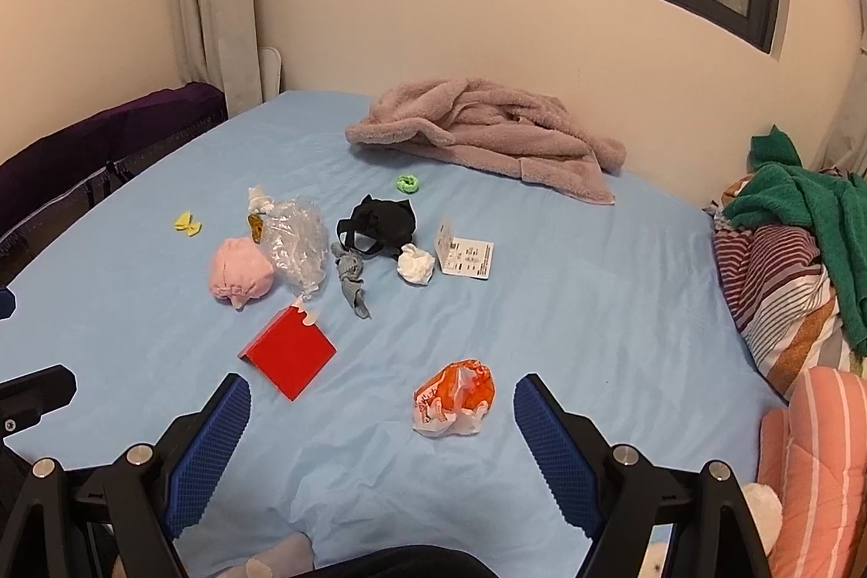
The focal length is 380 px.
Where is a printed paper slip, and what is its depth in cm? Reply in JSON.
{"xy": [464, 256], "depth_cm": 57.9}
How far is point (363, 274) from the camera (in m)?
0.557
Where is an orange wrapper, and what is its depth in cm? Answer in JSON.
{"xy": [455, 395], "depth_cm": 37.7}
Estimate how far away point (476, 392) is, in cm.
38.6
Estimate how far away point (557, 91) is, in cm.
78.6
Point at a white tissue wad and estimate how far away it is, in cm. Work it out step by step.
Position in the image: (416, 263)
Edges: (398, 258), (433, 272)
Span in pixels = √((433 − 398)² + (272 − 258)²) = 38 px
Physical span ≈ 5.4 cm
Depth = focal length × physical span / span in pixels = 380 × 5.4 / 38 = 54.0 cm
